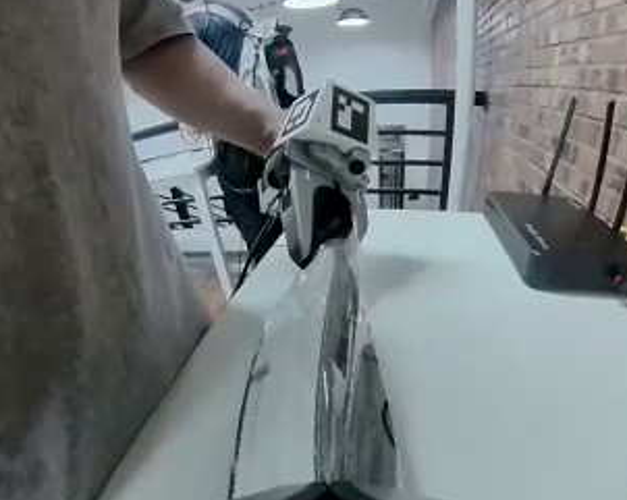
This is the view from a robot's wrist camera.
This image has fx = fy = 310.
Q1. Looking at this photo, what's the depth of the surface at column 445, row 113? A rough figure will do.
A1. approx. 173 cm

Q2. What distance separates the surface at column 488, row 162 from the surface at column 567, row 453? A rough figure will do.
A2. approx. 161 cm

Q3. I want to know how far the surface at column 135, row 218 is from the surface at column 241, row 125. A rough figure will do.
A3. approx. 21 cm

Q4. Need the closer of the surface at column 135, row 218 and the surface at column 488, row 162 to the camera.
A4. the surface at column 135, row 218

